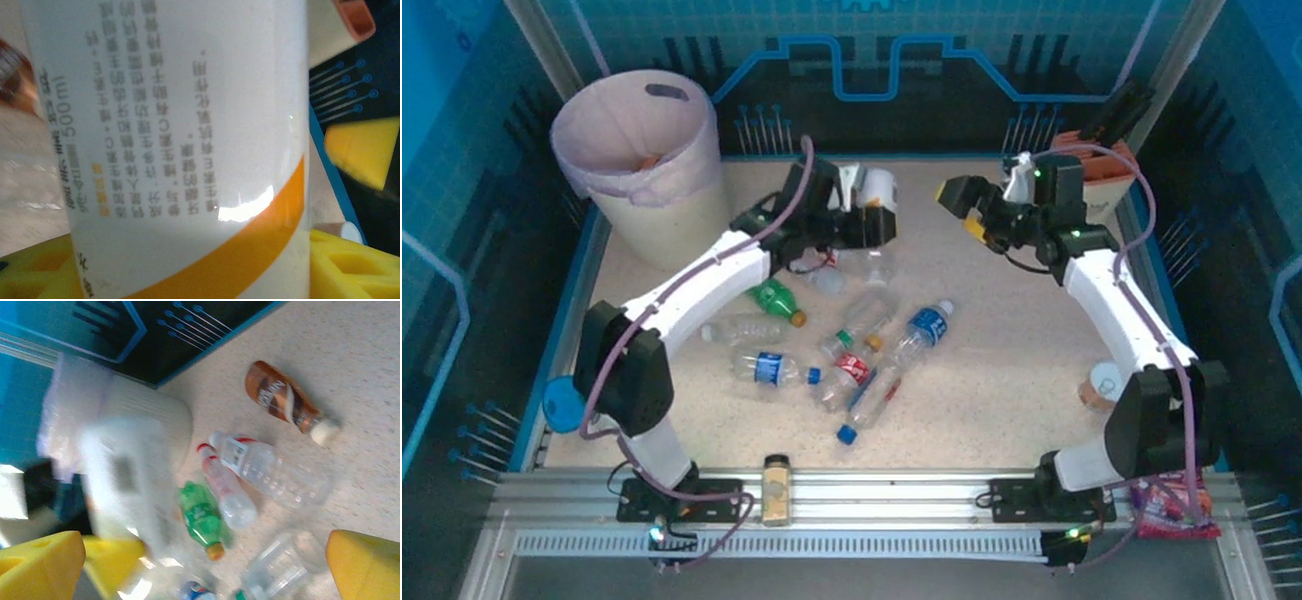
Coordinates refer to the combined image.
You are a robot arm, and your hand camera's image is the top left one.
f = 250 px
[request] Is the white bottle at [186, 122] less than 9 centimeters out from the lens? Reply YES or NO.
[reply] YES.
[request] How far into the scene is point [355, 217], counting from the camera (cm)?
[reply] I'd say 62.1 centimeters.
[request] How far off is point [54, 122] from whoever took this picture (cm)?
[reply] About 4.9 centimeters.
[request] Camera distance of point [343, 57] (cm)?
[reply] It's about 56.6 centimeters away.
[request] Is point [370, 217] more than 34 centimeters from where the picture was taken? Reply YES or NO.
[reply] YES.
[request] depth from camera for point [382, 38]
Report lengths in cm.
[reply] I'd say 50.7 centimeters.
